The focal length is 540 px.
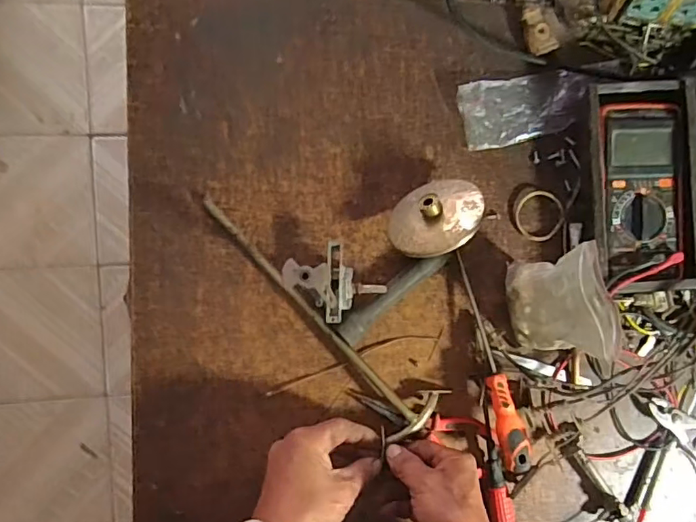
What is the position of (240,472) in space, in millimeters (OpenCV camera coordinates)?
(-101, 207, 527)

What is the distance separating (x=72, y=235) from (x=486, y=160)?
3.628 ft

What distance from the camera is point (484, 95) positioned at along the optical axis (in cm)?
54.5

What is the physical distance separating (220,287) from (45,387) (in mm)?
981

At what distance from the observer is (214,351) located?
0.532m

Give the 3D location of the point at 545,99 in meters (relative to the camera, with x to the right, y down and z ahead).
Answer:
(0.207, -0.164, 0.555)

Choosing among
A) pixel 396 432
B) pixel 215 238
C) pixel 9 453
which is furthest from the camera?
pixel 9 453

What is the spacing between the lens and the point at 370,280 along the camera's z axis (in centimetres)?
54.1

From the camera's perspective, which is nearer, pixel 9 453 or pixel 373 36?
pixel 373 36

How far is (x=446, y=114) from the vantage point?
558mm

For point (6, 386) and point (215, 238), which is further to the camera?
point (6, 386)

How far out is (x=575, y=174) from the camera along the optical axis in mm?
552

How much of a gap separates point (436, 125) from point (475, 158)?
5.1 cm

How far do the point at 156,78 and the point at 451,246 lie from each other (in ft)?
1.016

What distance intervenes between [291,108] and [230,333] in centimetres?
22.2

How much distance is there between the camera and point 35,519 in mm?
1270

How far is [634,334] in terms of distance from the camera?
52.9 centimetres

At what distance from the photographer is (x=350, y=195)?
55.1 centimetres

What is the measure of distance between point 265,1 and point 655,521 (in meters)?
0.659

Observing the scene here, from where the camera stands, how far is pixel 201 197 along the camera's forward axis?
0.548m

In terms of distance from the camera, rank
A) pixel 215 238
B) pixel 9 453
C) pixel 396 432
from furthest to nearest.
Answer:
pixel 9 453
pixel 215 238
pixel 396 432

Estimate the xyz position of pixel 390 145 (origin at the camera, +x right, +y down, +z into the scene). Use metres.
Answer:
(0.048, -0.112, 0.557)

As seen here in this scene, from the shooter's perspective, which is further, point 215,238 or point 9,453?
point 9,453
